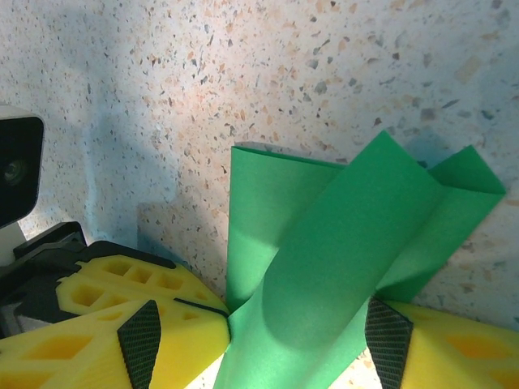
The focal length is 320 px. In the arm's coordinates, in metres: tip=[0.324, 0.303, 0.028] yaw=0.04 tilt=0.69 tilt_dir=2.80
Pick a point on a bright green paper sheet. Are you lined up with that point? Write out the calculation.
Bright green paper sheet: at (325, 235)
Where the gripper would land if it went straight down: (267, 313)
Offset right in the picture ≈ 0.018 m
Offset up in the picture ≈ 0.028 m
Picture right, in the arm's axes = (cos(yaw), sin(yaw)) = (cos(0.04), sin(0.04)) = (0.999, 0.040)
Picture up, in the arm's axes = (-sin(yaw), cos(yaw)) = (-0.040, 0.999)
Move = offset right × picture right + offset up × picture up = 0.018 × (0.999, 0.040) + 0.028 × (-0.040, 0.999) = (0.017, 0.029) m
Target = tip + move = (0.324, 0.303) + (0.017, 0.029) = (0.341, 0.332) m
Length of the move = √(0.017² + 0.029²) = 0.034 m
Lined up (within 0.02 m)? 0.034 ≥ 0.02, so no
